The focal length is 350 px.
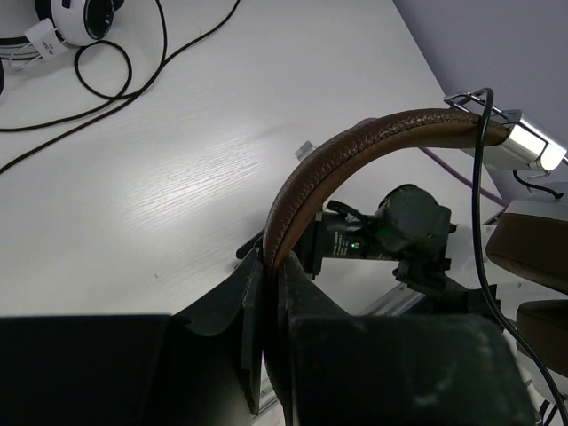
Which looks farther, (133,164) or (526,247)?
(133,164)

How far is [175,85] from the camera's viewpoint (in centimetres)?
51.4

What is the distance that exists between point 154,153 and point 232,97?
15.4 centimetres

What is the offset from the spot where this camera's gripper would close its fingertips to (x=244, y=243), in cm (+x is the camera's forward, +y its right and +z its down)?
(34.7, -5.4, 2.0)

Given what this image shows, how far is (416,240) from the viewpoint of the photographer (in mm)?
345

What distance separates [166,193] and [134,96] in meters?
0.148

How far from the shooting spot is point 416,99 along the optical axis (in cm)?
69.5

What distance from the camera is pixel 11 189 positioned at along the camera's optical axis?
40.7 cm

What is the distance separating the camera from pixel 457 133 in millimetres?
126

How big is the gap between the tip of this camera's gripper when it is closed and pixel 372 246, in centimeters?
27.9

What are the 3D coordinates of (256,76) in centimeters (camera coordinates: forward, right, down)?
(57.0, -4.9, -23.3)

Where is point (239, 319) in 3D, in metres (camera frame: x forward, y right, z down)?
(0.075, -0.010, 0.022)

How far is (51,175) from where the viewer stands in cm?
42.7

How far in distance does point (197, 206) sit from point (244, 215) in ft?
0.223

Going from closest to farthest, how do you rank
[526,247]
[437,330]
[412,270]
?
[437,330] < [526,247] < [412,270]

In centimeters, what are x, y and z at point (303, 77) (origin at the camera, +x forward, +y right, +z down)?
(60.4, 2.9, -24.5)

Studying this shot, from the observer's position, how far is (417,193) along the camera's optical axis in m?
0.353

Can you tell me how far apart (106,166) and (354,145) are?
0.426 m

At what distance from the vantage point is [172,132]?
0.496 m

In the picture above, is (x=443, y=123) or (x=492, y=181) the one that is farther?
(x=492, y=181)

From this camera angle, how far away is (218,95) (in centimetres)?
53.7

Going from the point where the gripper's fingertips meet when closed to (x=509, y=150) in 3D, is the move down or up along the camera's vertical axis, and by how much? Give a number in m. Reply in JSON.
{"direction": "up", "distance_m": 0.043}

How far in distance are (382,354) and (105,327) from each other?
0.026 meters

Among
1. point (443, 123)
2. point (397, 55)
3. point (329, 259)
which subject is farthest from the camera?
point (397, 55)

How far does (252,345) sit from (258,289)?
0.022 metres

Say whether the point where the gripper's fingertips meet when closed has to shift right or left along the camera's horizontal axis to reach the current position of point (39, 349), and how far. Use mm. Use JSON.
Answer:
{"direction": "left", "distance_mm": 16}
